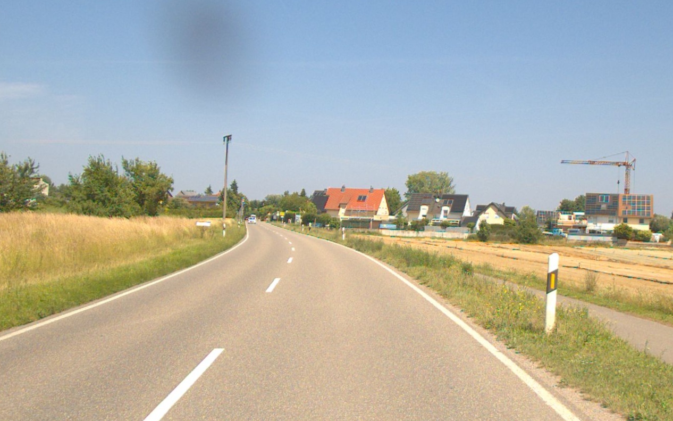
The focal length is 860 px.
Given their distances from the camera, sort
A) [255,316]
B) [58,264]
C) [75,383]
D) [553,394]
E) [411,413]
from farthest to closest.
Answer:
[58,264], [255,316], [75,383], [553,394], [411,413]

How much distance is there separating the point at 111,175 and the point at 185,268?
43560mm

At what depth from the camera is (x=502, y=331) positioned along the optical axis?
11.5 m

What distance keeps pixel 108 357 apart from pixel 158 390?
6.91 feet

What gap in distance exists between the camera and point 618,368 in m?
8.86

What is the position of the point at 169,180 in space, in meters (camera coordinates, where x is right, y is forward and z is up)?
(-14.67, 76.12, 2.49)

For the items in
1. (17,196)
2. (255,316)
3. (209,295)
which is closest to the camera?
(255,316)

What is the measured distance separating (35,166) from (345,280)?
39401 mm

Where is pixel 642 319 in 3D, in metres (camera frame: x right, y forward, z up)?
(6.46, 17.90, -2.18)

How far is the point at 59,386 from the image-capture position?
26.2ft

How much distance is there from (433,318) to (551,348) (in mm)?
3687

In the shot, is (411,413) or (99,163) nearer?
(411,413)

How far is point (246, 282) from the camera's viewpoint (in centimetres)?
2093

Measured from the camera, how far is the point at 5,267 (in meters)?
22.4

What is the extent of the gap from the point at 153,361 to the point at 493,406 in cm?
392

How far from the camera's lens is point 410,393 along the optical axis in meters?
7.68

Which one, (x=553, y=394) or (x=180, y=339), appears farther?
(x=180, y=339)

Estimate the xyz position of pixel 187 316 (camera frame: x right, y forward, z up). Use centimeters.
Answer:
(-235, 1369, -160)

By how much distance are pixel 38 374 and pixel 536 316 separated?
6.93 meters

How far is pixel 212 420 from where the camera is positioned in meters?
6.70

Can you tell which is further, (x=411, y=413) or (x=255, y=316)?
(x=255, y=316)

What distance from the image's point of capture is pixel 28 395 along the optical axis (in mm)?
7664

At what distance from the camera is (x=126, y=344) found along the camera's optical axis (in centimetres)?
1072
